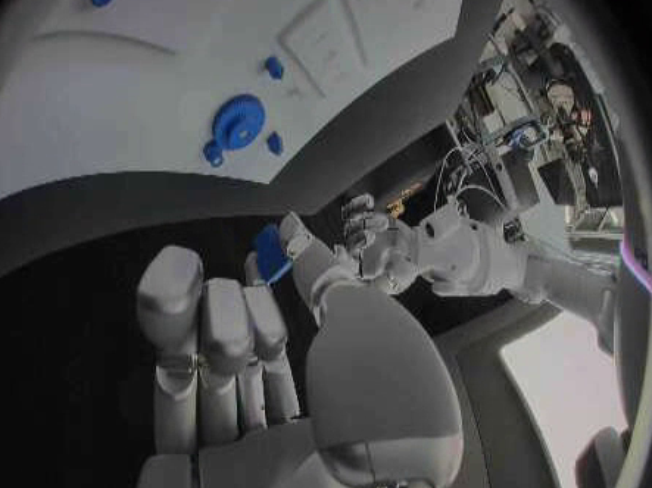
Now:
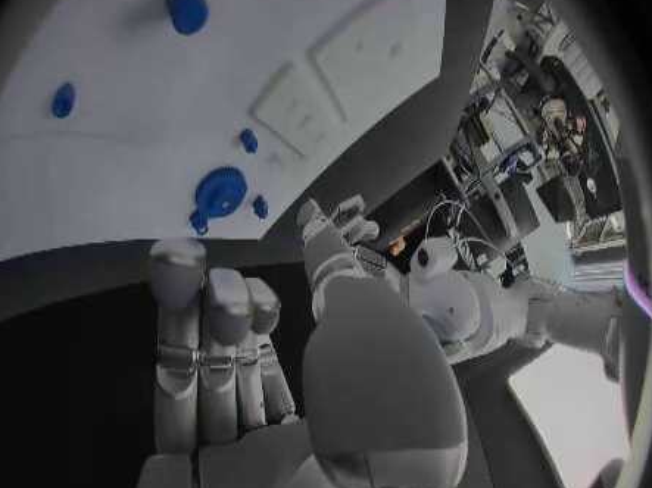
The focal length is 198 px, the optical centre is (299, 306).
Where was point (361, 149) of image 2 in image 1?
[375, 96]
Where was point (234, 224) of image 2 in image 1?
[249, 158]
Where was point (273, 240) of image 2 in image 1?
[283, 183]
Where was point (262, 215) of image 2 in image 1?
[277, 152]
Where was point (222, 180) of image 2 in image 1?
[242, 108]
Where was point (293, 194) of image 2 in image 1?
[308, 133]
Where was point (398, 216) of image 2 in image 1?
[399, 177]
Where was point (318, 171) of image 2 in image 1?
[333, 113]
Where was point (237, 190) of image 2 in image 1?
[255, 121]
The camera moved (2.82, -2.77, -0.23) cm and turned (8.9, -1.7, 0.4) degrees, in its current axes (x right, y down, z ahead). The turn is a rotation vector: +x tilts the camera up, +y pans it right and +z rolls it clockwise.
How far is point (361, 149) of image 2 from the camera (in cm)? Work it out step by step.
Same point in image 1: (375, 96)
Lens distortion: too large to triangulate
Depth by eye: about 28.3 cm
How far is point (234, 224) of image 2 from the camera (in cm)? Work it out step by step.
Same point in image 1: (249, 158)
Lens distortion: too large to triangulate
Depth by eye: about 28.4 cm
